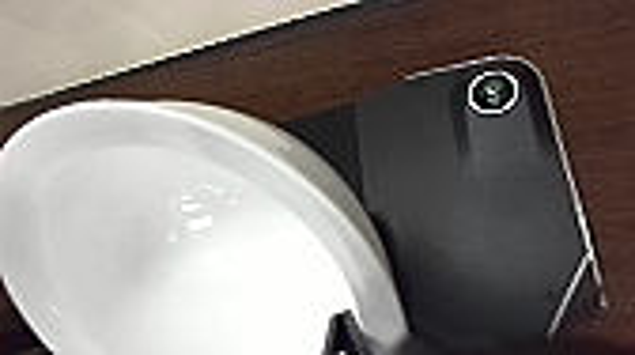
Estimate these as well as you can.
<question>Which sits further from the lens, the spot at x=485, y=319 or the white bowl seen at x=179, y=236?</question>
<answer>the spot at x=485, y=319</answer>
<question>distance from camera to the spot at x=115, y=164?</question>
<answer>15.7 centimeters</answer>
<question>I want the one farther from the camera, the spot at x=134, y=232 or the spot at x=88, y=118.</question>
<answer>the spot at x=134, y=232</answer>
<question>nearer the camera? the spot at x=198, y=266 or the spot at x=421, y=115</question>
<answer>the spot at x=198, y=266</answer>
<question>distance camera the spot at x=164, y=213</question>
<answer>17.4 centimeters</answer>
<question>The spot at x=164, y=213 and the white bowl seen at x=179, y=236: distance?</question>
<answer>1.4 centimeters</answer>
<question>dist the spot at x=134, y=232 to the spot at x=198, y=266?</question>
<answer>3.8 centimeters</answer>
